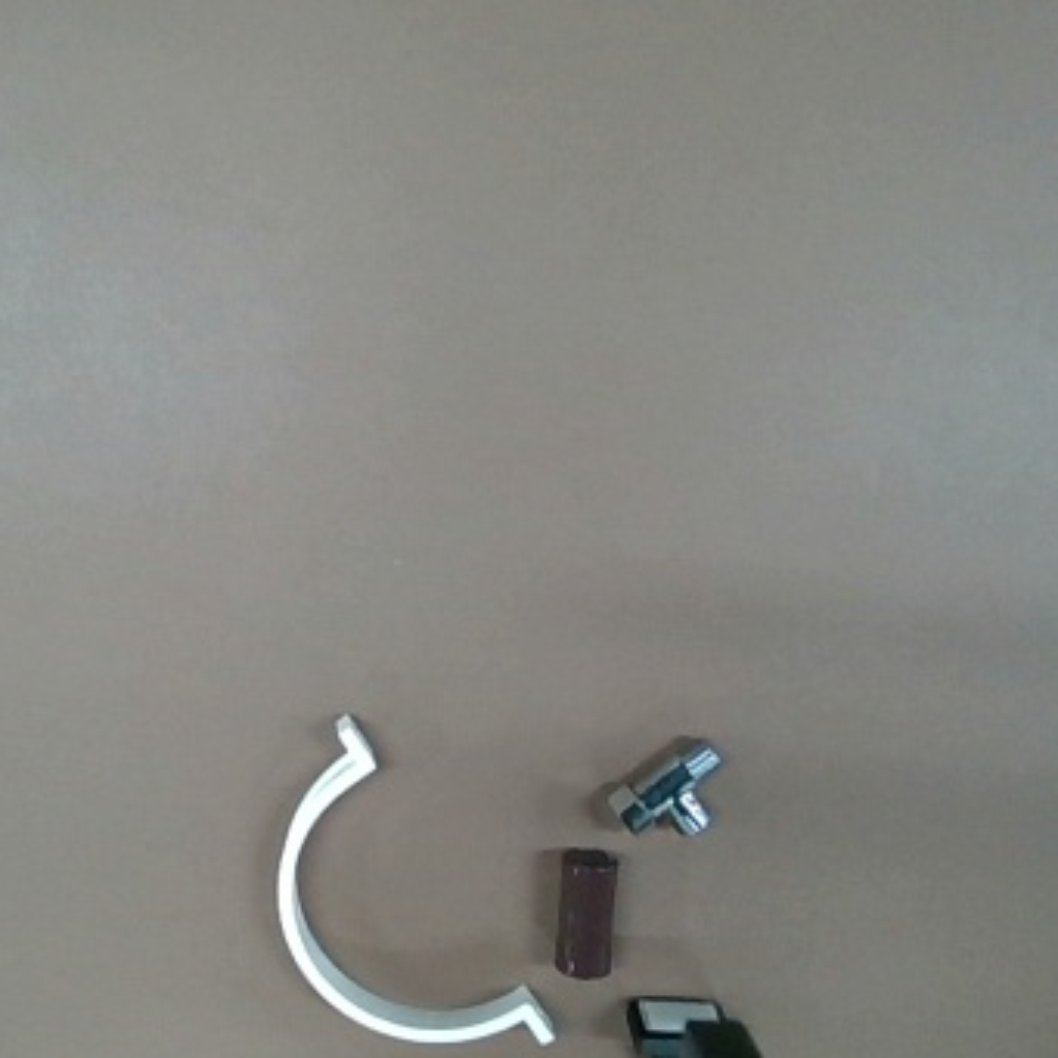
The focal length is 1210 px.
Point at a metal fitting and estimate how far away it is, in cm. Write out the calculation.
Pixel: (659, 792)
Opposite edges: (630, 829), (722, 760)
Size in pixels = √((722 − 630)² + (829 − 760)²) = 115 px
Actual size ≈ 5.8 cm
Depth = focal length × actual size / size in pixels = 1210 × 5.8 / 115 = 61.0 cm
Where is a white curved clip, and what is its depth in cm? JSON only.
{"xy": [432, 1025], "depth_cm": 63.3}
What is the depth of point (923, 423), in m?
0.60
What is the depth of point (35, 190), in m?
0.58
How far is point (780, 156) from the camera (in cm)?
57.9
